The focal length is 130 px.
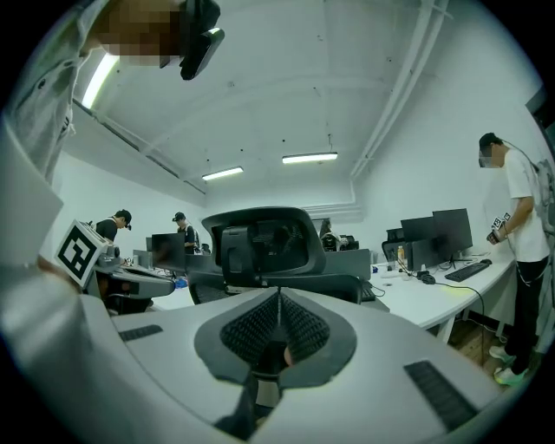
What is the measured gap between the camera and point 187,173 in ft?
12.194

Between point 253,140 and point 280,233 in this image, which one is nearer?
point 280,233

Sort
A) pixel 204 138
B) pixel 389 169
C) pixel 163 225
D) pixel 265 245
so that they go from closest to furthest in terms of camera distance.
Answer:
pixel 265 245 < pixel 389 169 < pixel 204 138 < pixel 163 225

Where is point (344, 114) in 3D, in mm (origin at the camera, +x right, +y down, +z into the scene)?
(1324, -2176, 2030)

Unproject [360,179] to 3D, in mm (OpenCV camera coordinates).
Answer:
(2372, -1229, 3369)

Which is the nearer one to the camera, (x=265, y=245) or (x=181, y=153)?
(x=265, y=245)

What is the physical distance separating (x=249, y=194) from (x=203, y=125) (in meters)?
2.469

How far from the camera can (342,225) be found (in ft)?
11.868

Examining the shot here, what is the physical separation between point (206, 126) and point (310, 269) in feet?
10.928

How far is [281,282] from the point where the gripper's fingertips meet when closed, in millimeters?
170

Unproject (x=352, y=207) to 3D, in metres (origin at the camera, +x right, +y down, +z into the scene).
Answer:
(2.137, -0.417, 3.504)

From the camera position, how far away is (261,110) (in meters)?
2.059

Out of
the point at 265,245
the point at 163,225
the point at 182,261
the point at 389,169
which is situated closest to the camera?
the point at 265,245

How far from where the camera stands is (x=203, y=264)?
1088 millimetres

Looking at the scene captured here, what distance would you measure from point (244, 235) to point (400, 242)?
5.798 feet

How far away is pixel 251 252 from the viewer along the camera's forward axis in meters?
0.238

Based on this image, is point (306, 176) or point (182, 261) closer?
point (182, 261)

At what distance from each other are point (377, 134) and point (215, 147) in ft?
11.956

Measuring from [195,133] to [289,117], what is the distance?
2105 mm

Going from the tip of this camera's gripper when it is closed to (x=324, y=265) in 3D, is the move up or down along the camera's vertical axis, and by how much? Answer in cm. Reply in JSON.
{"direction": "down", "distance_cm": 5.3}

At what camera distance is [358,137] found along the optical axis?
2568 millimetres

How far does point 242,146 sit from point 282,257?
3454 millimetres

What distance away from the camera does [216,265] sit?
348 millimetres

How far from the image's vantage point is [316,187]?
12.619 feet

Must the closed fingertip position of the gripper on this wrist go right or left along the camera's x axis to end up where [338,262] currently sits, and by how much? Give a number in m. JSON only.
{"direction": "right", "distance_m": 0.441}

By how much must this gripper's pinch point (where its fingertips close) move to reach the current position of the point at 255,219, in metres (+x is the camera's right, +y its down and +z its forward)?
(-0.041, -0.058, 0.159)

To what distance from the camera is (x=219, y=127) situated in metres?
2.322
